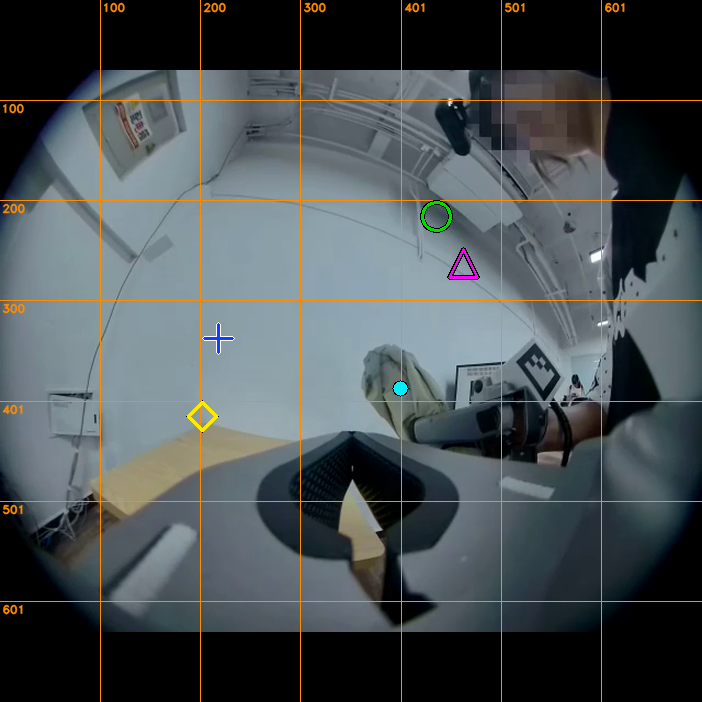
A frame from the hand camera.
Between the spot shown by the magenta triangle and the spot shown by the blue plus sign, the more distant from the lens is the spot shown by the magenta triangle.
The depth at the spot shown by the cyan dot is 7 in.
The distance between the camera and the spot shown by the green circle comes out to 53 in.
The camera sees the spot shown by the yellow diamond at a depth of 23 in.
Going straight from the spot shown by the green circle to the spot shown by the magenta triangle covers 24 in.
